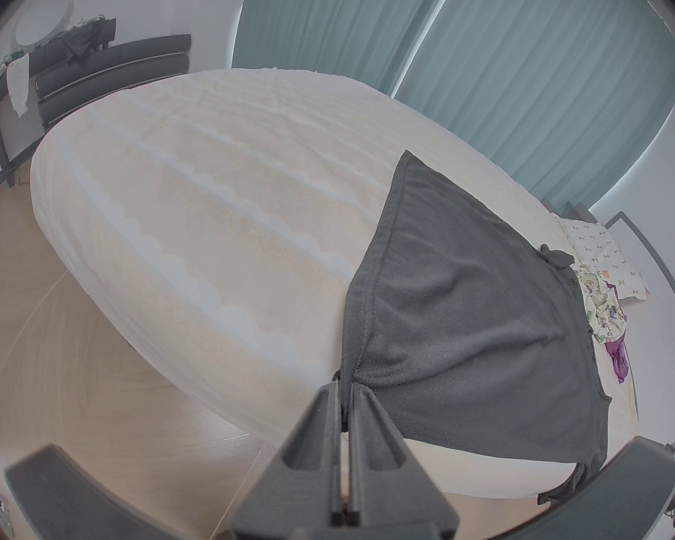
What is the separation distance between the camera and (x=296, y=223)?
0.170 metres

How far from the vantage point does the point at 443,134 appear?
2.524 ft

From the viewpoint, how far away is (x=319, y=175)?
223 mm

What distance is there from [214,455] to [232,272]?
1.617 feet

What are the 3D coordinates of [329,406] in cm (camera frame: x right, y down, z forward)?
(-0.3, 5.1, 6.9)

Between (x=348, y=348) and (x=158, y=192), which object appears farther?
(x=158, y=192)

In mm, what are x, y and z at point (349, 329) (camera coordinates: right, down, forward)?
(7, 35, 122)

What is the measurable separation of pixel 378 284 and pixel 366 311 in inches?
1.07

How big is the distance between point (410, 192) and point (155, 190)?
0.285m

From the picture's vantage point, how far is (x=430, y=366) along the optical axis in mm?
125

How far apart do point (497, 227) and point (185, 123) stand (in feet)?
1.636

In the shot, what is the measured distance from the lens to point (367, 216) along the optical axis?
205 mm

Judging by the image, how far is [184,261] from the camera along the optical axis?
121 millimetres

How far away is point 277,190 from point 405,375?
18.3cm

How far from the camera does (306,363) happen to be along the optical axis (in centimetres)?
11.3

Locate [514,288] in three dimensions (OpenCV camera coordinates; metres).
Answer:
(0.233, 0.023, 0.225)

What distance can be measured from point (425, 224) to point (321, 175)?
0.425ft

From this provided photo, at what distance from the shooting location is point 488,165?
82.1 cm

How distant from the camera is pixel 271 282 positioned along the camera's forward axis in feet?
0.438

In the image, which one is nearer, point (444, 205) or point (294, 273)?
point (294, 273)

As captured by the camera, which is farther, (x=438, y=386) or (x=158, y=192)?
(x=158, y=192)

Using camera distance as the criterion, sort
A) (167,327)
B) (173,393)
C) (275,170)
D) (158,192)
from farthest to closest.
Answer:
(173,393), (275,170), (158,192), (167,327)

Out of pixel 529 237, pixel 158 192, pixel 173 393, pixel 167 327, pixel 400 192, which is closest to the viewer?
pixel 167 327
